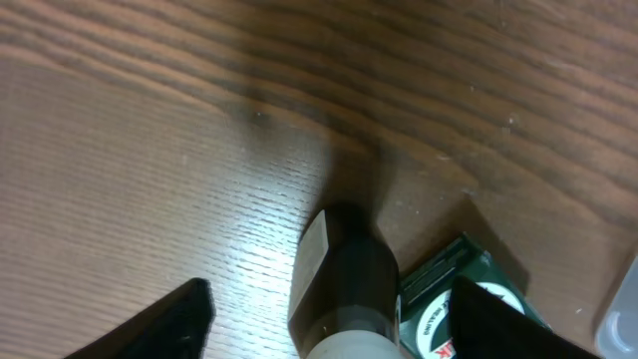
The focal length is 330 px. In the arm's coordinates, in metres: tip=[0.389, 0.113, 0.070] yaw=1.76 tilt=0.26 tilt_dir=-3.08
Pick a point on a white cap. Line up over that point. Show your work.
White cap: at (349, 344)
Spot straight below the gripper: (317, 285)
Offset right in the image ≈ 0.007 m
Offset up in the image ≈ -0.002 m
Image right, in the arm's axes = (cos(yaw), sin(yaw)) = (cos(1.76), sin(1.76)) = (-0.188, 0.982)
Image up, in the arm's axes = (-sin(yaw), cos(yaw)) = (-0.982, -0.188)
Move = offset right · image right + offset up · image up = 0.007 · (-0.188, 0.982) + (-0.002) · (-0.982, -0.188) = (0.001, 0.007) m
New position = tip + move = (0.389, 0.113) + (0.001, 0.007) = (0.390, 0.120) m
Distance to move = √(0.001² + 0.007²) = 0.007 m
Lined up before moving (within 0.02 m)? 0.007 < 0.02, so yes
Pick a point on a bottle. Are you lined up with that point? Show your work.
Bottle: at (344, 308)
Spot straight below the gripper: (317, 285)
Offset right in the image ≈ 0.007 m
Offset up in the image ≈ -0.001 m
Image right, in the arm's axes = (cos(yaw), sin(yaw)) = (cos(1.76), sin(1.76)) = (-0.188, 0.982)
Image up, in the arm's axes = (-sin(yaw), cos(yaw)) = (-0.982, -0.188)
Move = offset right · image right + offset up · image up = 0.007 · (-0.188, 0.982) + (-0.001) · (-0.982, -0.188) = (0.000, 0.007) m
New position = tip + move = (0.389, 0.113) + (0.000, 0.007) = (0.389, 0.120) m
Distance to move = √(0.000² + 0.007²) = 0.007 m
Lined up (within 0.02 m)? 0.007 < 0.02, so yes
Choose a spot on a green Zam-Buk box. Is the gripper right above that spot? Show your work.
Green Zam-Buk box: at (462, 259)
Spot straight below the gripper: (317, 285)
Offset right in the image ≈ 0.074 m
Offset up in the image ≈ -0.018 m (measured in the arm's xy plane; from this camera angle, the point appears above the landing spot)
Image right, in the arm's axes = (cos(yaw), sin(yaw)) = (cos(1.76), sin(1.76)) = (-0.188, 0.982)
Image up, in the arm's axes = (-sin(yaw), cos(yaw)) = (-0.982, -0.188)
Move = offset right · image right + offset up · image up = 0.074 · (-0.188, 0.982) + (-0.018) · (-0.982, -0.188) = (0.004, 0.076) m
New position = tip + move = (0.389, 0.113) + (0.004, 0.076) = (0.393, 0.189) m
Distance to move = √(0.004² + 0.076²) = 0.076 m
Lined up (within 0.02 m)? 0.076 ≥ 0.02, so no
